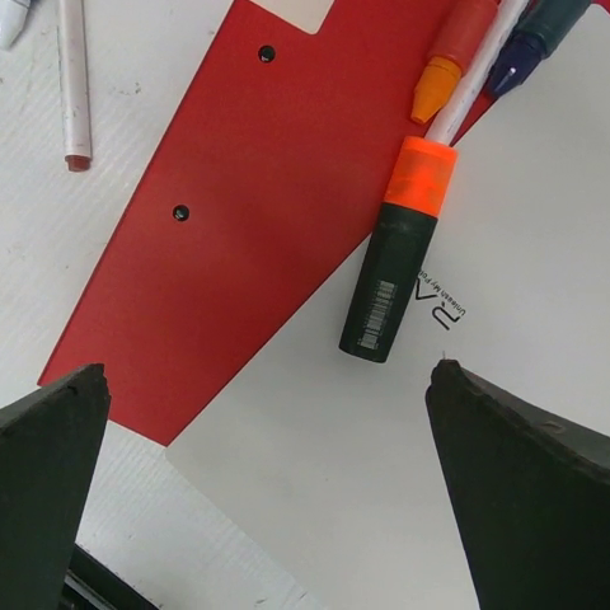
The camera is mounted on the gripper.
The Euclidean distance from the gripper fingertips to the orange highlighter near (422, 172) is 14.7 centimetres.
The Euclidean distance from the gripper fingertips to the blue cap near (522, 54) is 20.3 centimetres.
